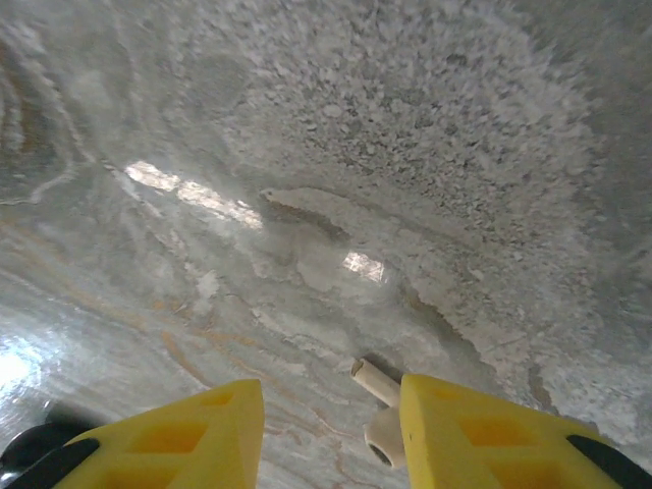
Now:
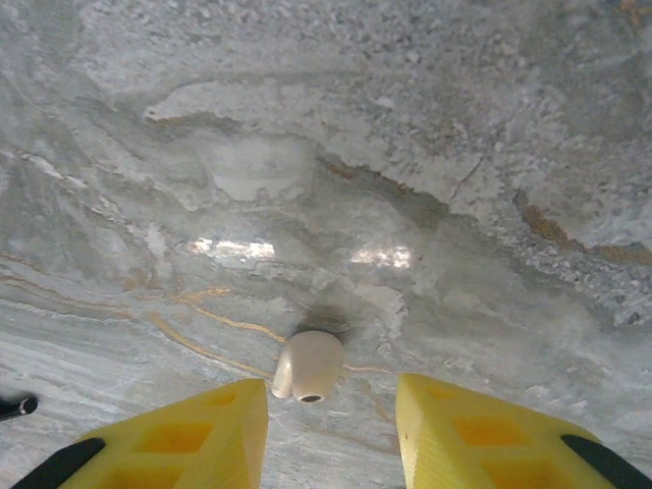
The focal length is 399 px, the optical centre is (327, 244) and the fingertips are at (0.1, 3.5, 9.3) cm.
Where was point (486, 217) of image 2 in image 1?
[503, 372]
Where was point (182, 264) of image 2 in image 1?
[224, 310]
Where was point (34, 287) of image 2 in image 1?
[42, 269]
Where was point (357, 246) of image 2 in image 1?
[392, 354]
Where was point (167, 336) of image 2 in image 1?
[170, 355]
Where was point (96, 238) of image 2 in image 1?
[144, 259]
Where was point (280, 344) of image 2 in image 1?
[280, 395]
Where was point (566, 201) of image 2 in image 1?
[565, 383]
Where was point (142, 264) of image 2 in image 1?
[181, 295]
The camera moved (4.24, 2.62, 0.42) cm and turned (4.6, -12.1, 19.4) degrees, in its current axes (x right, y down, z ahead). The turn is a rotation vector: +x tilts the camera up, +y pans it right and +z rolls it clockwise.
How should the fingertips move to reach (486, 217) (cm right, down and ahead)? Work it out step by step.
Match in image 1: (503, 372)
Lens distortion: small
Without the rotation = (503, 372) rotated by (-4.6, 12.1, -19.4) degrees = (667, 335)
Shift in x = 667 - 486 = 181 px
Pixels from centre = 667 - 327 = 340 px
Depth = (focal length * move right - pixels from centre * move ahead) / shift = (399 * 4.24 - 340 * 0.42) / 181 = (1691.76 - 142.8) / 181 = 1548.96 / 181 = 8.6 cm
Right of the camera = (x - centre x) * depth / focal length = (486 - 327) * 8.6 / 399 = 3.4 cm
Down from the camera = (y - centre y) * depth / focal length = (217 - 244) * 8.6 / 399 = -0.6 cm
From the fingertips = (right, down, depth) - fingertips = (3.4, -0.6, 8.6) - (0.1, 3.5, 9.3) = (3.3, -4.1, -0.7) cm
Between the fingers? no
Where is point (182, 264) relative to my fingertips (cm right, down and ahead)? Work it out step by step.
Match in image 1: (224, 310)
Lens distortion: small
Without the rotation = (224, 310) rotated by (-4.6, 12.1, -19.4) degrees = (340, 357)
Shift in x = 340 - 182 = 158 px
Pixels from centre = 340 - 327 = 13 px
Depth = (focal length * move right - pixels from centre * move ahead) / shift = (399 * 4.24 - 13 * 0.42) / 158 = (1691.76 - 5.46) / 158 = 1686.3 / 158 = 10.7 cm
Right of the camera = (x - centre x) * depth / focal length = (182 - 327) * 10.7 / 399 = -3.9 cm
Down from the camera = (y - centre y) * depth / focal length = (264 - 244) * 10.7 / 399 = 0.5 cm
From the fingertips = (right, down, depth) - fingertips = (-3.9, 0.5, 10.7) - (0.1, 3.5, 9.3) = (-4.0, -3.0, 1.4) cm
Between the fingers? no
